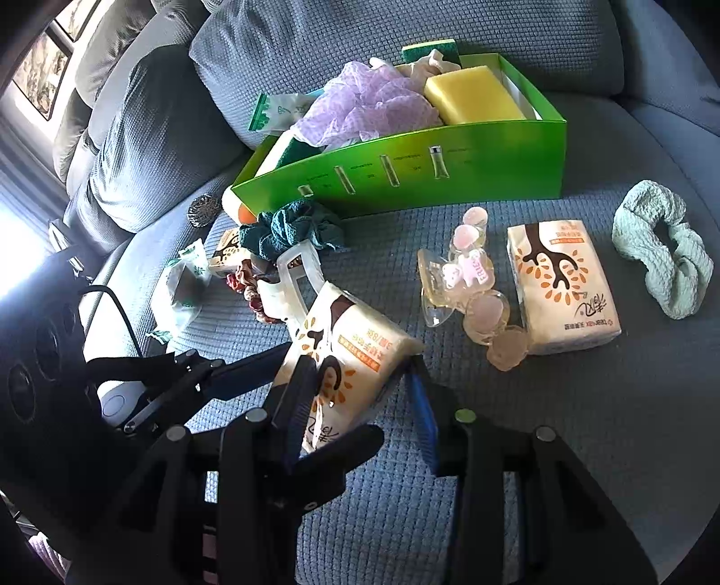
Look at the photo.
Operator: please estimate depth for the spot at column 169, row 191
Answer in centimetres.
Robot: 45.2 cm
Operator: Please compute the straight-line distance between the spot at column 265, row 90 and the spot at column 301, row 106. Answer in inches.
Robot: 4.2 in
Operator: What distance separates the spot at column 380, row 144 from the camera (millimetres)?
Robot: 164 mm
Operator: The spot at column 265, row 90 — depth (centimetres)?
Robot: 29.4 cm
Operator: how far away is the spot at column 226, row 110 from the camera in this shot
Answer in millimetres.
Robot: 346 mm
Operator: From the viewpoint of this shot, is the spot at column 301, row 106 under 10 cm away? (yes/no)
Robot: no
